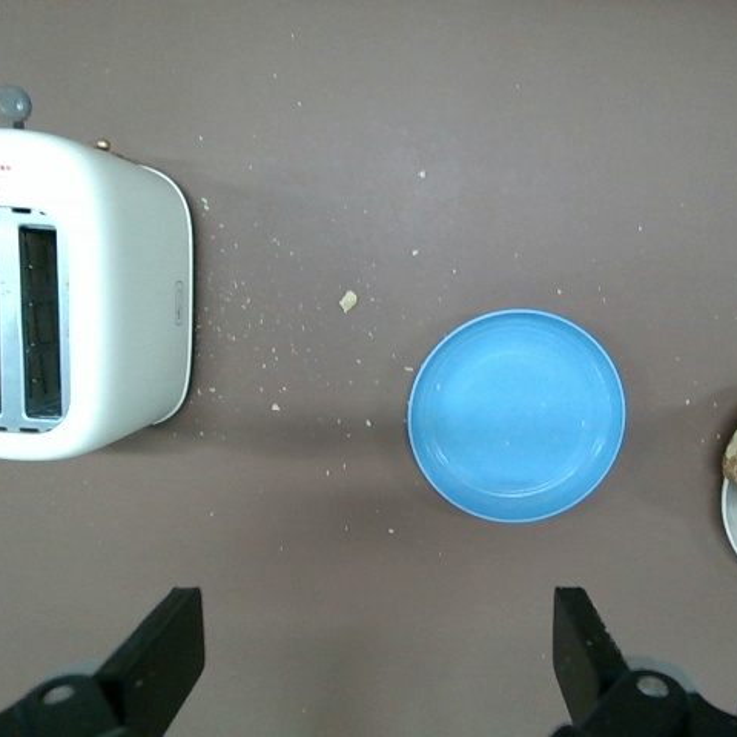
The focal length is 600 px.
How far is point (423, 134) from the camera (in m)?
0.53
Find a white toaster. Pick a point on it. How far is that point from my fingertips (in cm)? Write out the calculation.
Where the fingertips would meet: at (380, 600), depth ≈ 16.4 cm
White toaster: at (56, 241), depth ≈ 40.7 cm
Ahead = object depth − fingertip depth = 40.7 − 16.4 = 24.3 cm
Right of the fingertips ≈ -23.9 cm
Down from the fingertips ≈ -15.4 cm
Distance = √(ahead² + right² + down²) = √(24.3² + (-23.9)² + (-15.4)²) = 37.4 cm
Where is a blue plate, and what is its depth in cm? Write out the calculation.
Pixel: (516, 399)
Edges: (409, 416), (624, 416)
Size in pixels = 624 − 409 = 215 px
Physical size ≈ 19.7 cm
Depth = focal length × physical size ÷ size in pixels = 600 × 19.7 ÷ 215 = 55.0 cm
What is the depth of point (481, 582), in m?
0.59
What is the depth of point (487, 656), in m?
0.60
